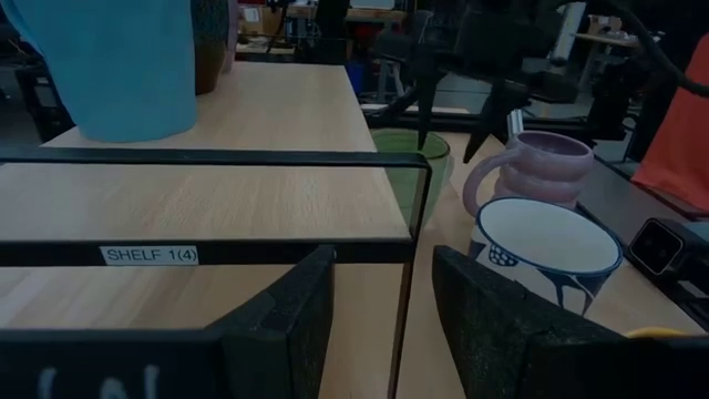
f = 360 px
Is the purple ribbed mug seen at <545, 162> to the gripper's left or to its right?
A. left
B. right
B
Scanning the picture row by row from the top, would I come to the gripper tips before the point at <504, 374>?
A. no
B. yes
B
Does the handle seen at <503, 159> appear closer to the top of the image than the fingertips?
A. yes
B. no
A
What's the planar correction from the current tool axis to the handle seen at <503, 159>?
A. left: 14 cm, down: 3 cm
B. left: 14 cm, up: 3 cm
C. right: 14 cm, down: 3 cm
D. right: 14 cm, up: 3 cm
C
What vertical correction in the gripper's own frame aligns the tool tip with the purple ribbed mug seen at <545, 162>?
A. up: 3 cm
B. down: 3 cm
B
